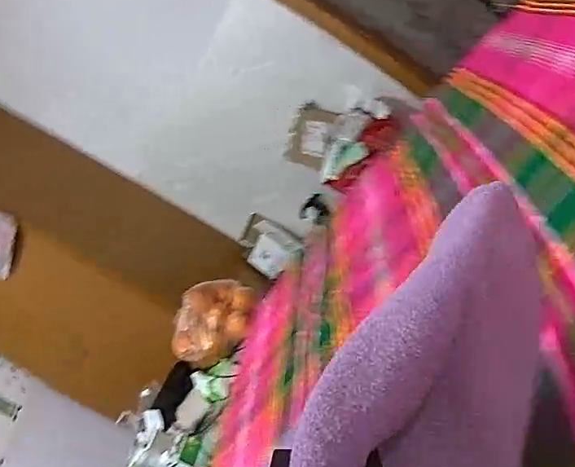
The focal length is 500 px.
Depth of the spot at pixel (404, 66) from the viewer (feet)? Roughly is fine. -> 6 ft
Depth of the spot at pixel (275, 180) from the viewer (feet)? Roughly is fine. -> 7 ft
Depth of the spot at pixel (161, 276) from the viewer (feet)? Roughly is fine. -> 6 ft
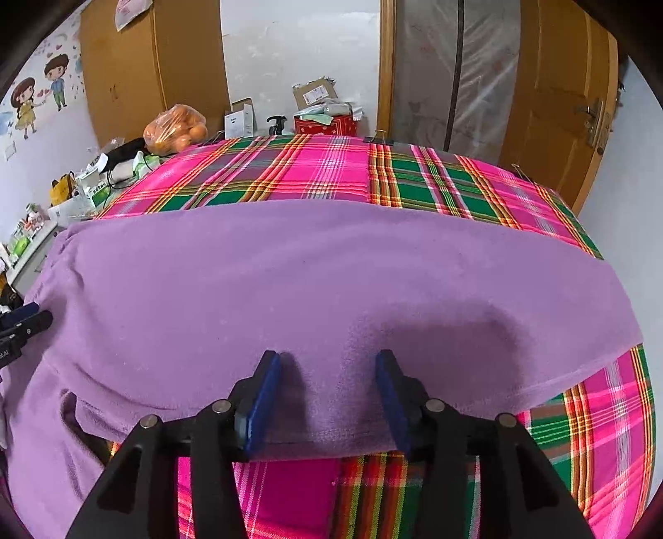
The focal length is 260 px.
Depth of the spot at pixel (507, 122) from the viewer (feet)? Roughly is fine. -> 4 ft
